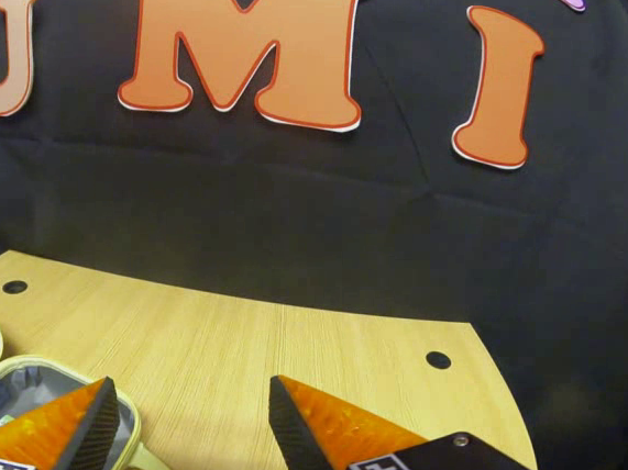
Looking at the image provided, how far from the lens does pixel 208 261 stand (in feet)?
2.007

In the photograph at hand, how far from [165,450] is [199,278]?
379 millimetres

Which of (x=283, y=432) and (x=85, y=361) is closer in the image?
(x=283, y=432)

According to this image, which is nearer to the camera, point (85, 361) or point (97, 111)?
point (85, 361)

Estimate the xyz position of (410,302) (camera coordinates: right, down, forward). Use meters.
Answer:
(0.201, 0.146, 0.676)

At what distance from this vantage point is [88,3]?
13.99 inches

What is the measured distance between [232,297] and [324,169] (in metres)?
0.331

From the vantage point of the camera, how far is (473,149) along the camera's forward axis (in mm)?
515

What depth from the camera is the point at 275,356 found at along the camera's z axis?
21.13 inches

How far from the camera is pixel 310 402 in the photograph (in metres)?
0.123

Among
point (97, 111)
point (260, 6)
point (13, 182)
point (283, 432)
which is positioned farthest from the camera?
point (13, 182)

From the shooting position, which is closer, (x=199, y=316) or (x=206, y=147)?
(x=206, y=147)

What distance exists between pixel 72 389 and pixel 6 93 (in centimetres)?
59.2

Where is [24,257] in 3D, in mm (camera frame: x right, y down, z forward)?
(-636, 61, 592)

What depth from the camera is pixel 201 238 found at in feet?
1.924

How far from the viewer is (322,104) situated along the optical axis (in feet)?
1.546

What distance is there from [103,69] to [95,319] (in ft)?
1.567

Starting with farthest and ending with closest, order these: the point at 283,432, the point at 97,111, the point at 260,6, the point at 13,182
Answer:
the point at 13,182 > the point at 97,111 > the point at 260,6 > the point at 283,432

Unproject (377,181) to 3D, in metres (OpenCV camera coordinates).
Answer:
(0.103, -0.091, 0.539)

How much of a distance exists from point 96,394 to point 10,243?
0.754 meters

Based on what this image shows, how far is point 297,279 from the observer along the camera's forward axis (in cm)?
63.8

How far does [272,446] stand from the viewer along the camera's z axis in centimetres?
37.1
